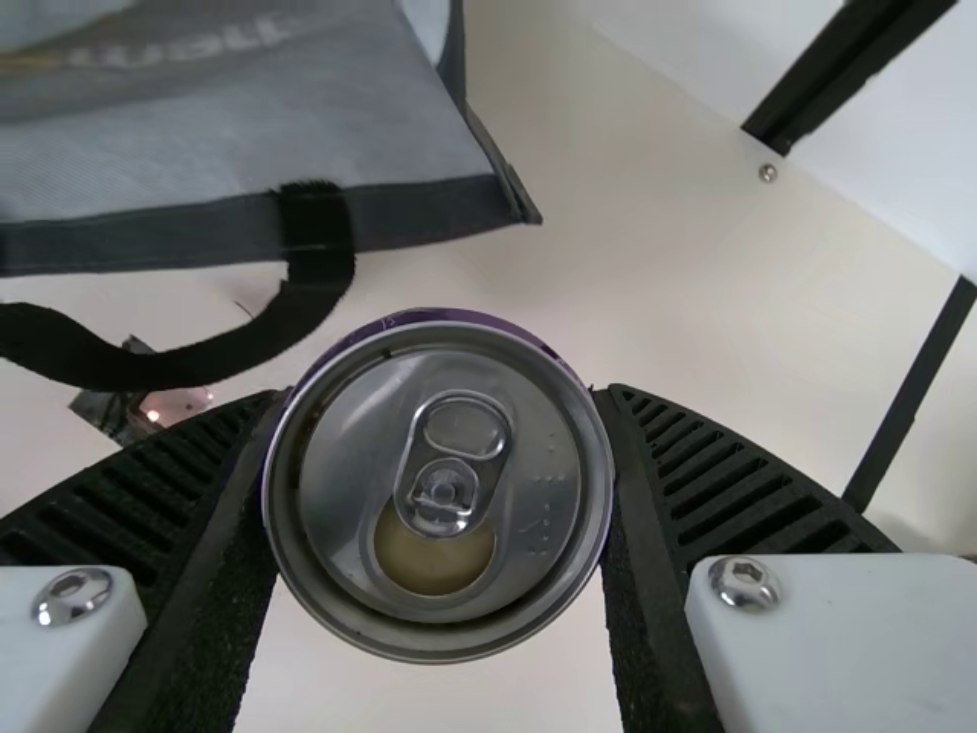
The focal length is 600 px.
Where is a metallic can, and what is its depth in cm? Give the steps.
Pixel: (438, 481)
Edge pixels: (383, 656), (496, 318)
Apparent size = √((496 - 383)² + (656 - 318)²) = 356 px
Physical size ≈ 5.5 cm
Distance = focal length · physical size / apparent size = 600 · 5.5 / 356 = 9.3 cm
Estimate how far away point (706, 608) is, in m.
0.062
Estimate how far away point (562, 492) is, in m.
0.096
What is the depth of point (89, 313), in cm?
39.2
